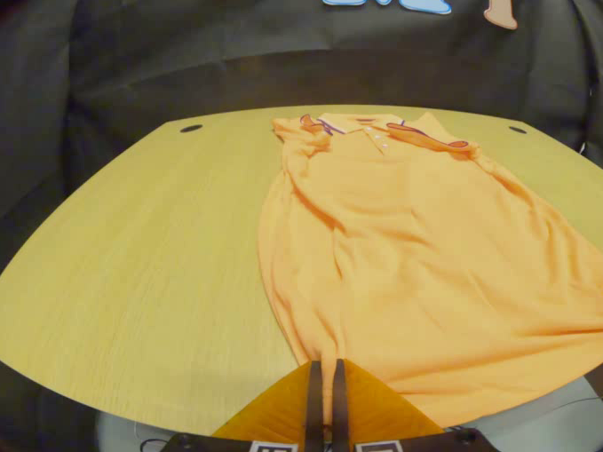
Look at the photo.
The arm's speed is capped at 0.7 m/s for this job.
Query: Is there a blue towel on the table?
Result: No, there is no blue towel on the table.
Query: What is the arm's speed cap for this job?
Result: 0.7 m/s
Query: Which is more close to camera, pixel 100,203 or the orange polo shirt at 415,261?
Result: the orange polo shirt at 415,261
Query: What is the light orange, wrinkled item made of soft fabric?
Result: It is a piece of clothing that looks like a shirt.
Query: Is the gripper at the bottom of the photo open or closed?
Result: The gripper is closed or very nearly closed.
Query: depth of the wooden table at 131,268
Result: around 24.8 centimeters
